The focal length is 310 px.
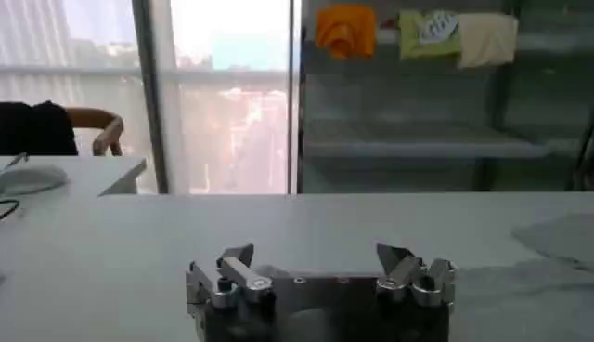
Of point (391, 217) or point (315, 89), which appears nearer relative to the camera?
point (391, 217)

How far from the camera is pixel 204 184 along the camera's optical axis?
1708 millimetres

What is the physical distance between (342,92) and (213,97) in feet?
2.136

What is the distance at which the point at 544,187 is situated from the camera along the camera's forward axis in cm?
140.1

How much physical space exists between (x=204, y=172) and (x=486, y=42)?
1.385m

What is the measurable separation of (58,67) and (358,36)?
1.491 m

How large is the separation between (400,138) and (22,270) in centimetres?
107.8

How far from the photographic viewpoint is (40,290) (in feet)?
0.946

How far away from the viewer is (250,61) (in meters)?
1.486

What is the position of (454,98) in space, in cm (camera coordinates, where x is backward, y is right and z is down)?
(-139.2, 71.4, -35.0)

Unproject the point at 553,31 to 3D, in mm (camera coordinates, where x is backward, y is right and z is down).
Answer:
(-1112, 933, -524)

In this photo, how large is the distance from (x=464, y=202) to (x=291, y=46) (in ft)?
3.858

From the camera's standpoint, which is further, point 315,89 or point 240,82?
point 240,82

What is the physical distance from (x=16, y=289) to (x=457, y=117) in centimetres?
156.9

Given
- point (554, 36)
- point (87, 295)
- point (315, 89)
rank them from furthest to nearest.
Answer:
point (315, 89) → point (554, 36) → point (87, 295)

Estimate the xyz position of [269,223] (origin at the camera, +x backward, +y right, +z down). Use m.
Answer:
(-0.416, -0.039, 0.066)

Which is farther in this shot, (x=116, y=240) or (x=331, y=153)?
(x=331, y=153)

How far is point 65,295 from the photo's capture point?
282 millimetres

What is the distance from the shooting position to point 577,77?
3.379ft

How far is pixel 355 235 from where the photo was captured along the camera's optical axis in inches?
15.51

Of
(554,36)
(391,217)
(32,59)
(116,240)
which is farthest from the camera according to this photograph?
(32,59)

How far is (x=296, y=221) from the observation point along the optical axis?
1.388ft

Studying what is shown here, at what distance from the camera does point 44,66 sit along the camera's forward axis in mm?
1495
